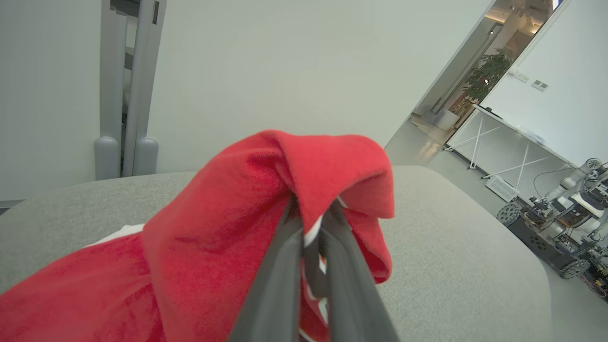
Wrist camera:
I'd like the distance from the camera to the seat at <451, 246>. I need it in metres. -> 0.443
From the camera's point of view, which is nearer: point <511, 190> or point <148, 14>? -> point <148, 14>
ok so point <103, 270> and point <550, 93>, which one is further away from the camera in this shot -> point <550, 93>
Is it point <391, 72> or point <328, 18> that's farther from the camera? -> point <391, 72>
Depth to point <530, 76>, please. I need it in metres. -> 2.855
